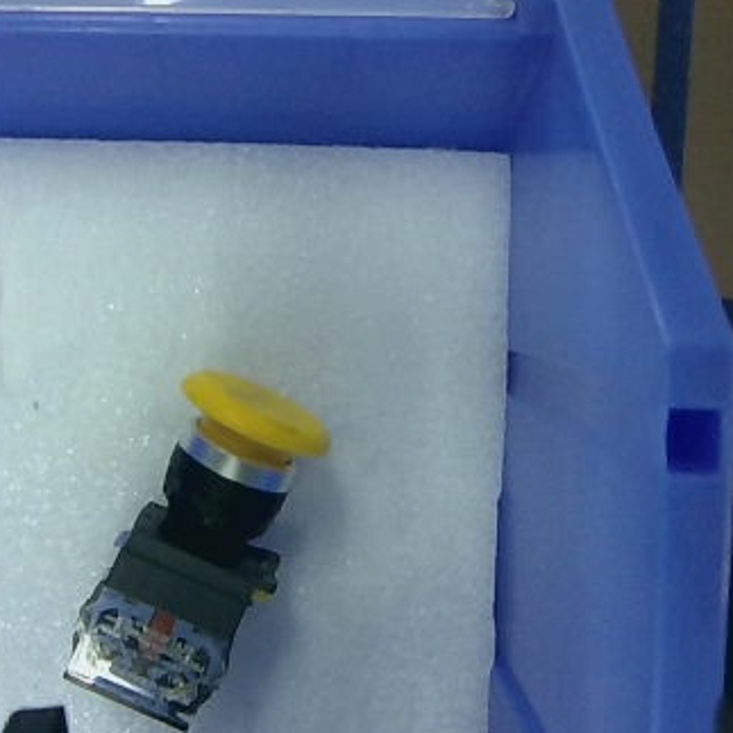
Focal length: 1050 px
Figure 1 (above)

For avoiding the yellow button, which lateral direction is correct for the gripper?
Right.
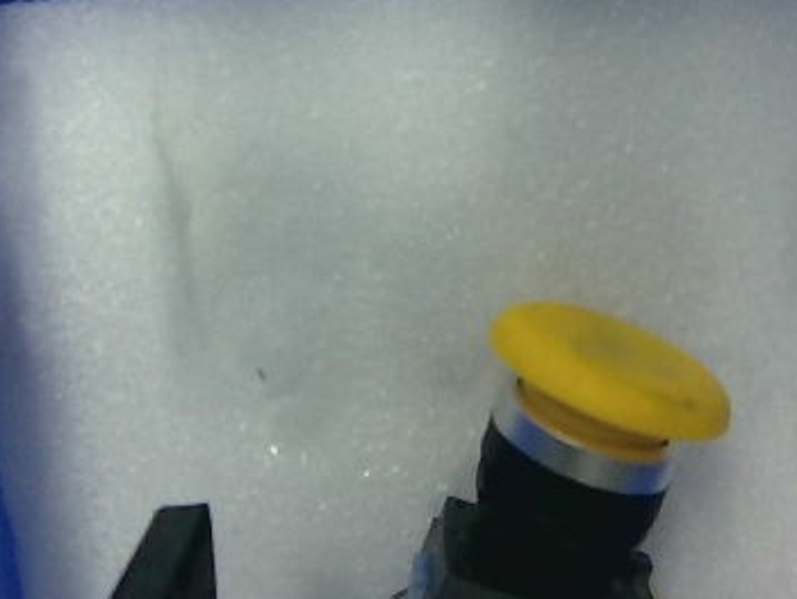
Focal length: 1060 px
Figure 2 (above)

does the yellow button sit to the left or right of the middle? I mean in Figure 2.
Right.
